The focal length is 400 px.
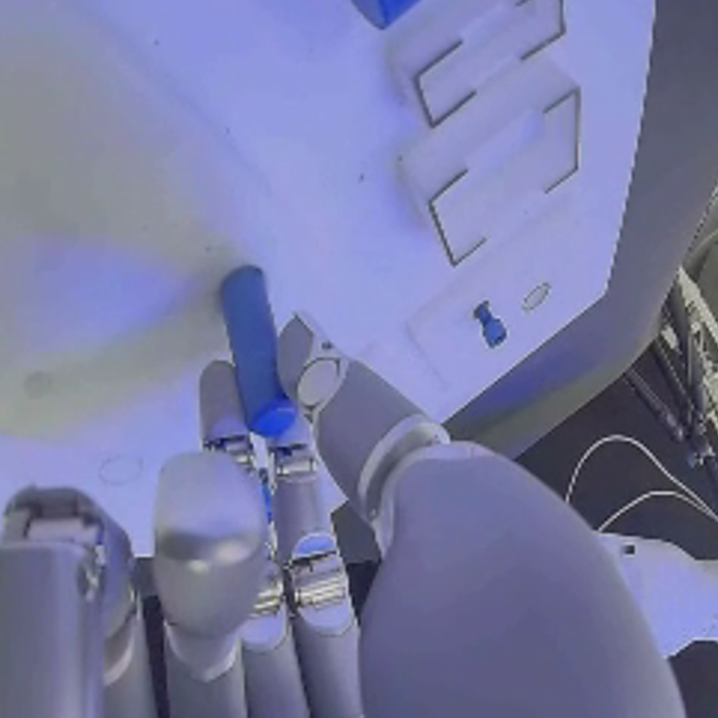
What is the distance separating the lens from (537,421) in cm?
59.0

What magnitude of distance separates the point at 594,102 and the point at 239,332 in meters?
0.174

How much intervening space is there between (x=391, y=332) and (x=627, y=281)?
0.901 feet

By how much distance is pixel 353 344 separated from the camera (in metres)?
0.212

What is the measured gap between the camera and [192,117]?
102mm

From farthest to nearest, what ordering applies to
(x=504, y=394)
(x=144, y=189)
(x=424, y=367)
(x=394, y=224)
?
(x=504, y=394) → (x=424, y=367) → (x=394, y=224) → (x=144, y=189)

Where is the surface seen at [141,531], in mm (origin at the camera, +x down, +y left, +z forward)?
(78, 135, 217)

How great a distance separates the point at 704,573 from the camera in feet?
1.083

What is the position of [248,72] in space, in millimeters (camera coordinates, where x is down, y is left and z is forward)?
(-63, 30, 101)

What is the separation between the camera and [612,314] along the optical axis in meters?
0.392

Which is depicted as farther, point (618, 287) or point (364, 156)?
point (618, 287)

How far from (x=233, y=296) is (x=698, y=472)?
87.1 cm

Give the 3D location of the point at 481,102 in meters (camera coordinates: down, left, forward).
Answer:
(-0.071, -0.039, 0.126)

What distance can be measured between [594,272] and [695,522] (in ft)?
2.035

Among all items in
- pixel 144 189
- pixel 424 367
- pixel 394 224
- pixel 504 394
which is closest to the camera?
pixel 144 189

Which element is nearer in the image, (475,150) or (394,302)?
(475,150)

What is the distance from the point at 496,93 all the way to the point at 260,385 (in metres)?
0.108

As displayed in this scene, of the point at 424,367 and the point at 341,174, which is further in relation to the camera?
the point at 424,367

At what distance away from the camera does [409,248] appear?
0.597 ft

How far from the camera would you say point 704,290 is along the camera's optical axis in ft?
5.251

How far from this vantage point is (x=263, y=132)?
0.379 feet

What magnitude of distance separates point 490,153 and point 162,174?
0.107 m

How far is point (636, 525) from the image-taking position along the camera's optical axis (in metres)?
0.633
